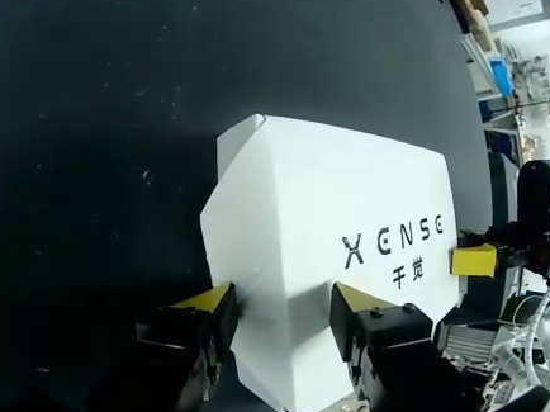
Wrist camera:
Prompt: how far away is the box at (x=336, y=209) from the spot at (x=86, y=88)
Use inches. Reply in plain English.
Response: The distance is about 5.4 inches.

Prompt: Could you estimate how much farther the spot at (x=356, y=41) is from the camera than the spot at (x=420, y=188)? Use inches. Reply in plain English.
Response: The gap is 1.1 inches.

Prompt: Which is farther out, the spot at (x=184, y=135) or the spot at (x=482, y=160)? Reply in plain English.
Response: That's the spot at (x=482, y=160).

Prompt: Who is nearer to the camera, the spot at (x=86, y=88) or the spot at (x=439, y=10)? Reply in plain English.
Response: The spot at (x=86, y=88) is closer to the camera.

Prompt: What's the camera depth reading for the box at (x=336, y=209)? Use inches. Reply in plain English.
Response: That's 4.9 inches.

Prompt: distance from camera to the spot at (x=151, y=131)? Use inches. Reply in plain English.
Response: 4.5 inches or so.

